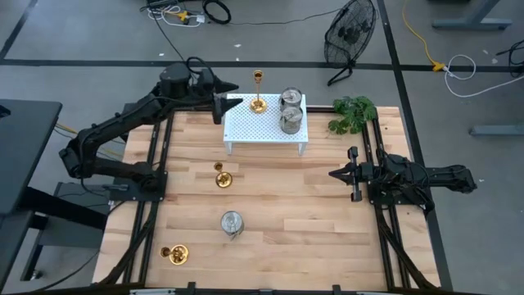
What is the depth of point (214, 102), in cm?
76.4
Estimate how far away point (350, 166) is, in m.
0.857
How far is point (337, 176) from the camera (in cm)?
86.5
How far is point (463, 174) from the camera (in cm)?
85.1
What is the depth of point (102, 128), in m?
0.664
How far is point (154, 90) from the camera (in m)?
0.721
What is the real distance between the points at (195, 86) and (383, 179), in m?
0.660
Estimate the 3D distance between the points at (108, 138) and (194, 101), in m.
0.242
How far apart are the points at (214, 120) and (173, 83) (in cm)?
14.6
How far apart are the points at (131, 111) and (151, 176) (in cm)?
30.5
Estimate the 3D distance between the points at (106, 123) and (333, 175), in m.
0.686
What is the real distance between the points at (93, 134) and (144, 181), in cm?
30.1
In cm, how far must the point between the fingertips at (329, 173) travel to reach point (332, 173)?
1.0
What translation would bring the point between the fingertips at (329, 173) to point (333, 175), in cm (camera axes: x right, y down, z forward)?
1.1, 0.7, -0.9
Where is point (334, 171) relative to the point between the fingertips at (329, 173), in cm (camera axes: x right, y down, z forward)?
1.5, -0.6, -0.6
